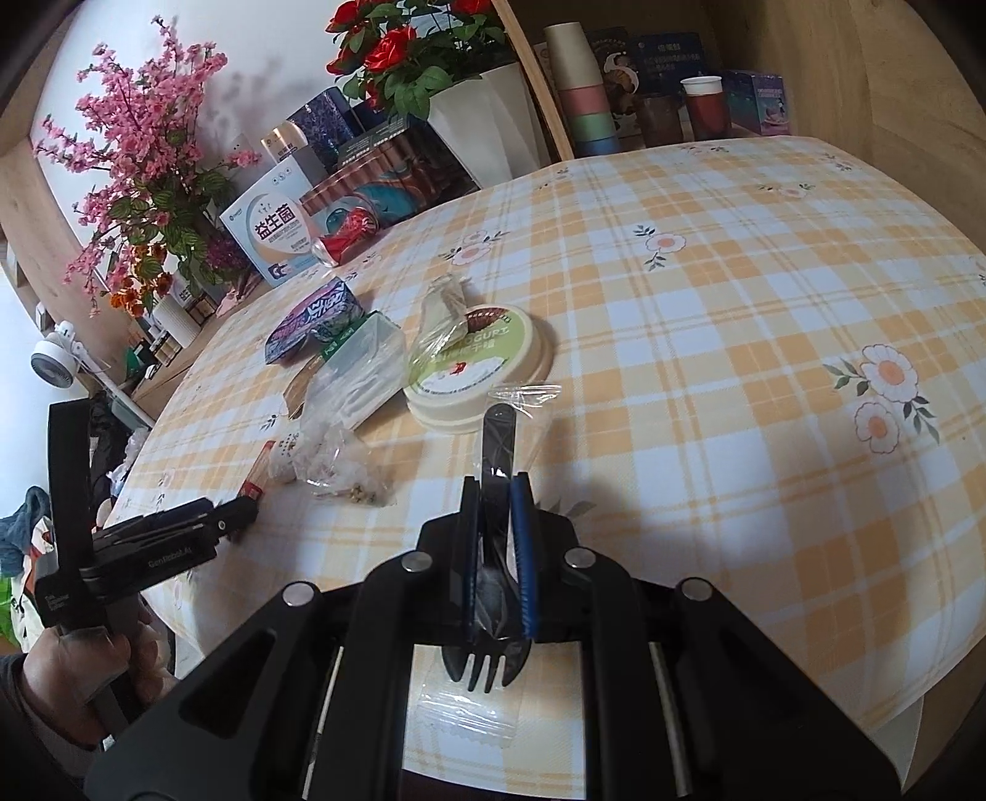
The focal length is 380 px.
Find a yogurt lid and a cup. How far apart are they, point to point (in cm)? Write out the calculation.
Yogurt lid: pixel (505, 349), depth ≈ 19.4 cm
Cup: pixel (659, 117), depth ≈ 41.3 cm
Difference across the image ≈ 45.6 cm
Depth difference = 41.3 − 19.4 = 21.9 cm
Total distance = √(difference across the image² + depth difference²) = √(45.6² + 21.9²) = 50.6 cm
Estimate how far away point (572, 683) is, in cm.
9.7
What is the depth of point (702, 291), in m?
0.192
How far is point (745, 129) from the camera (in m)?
0.429
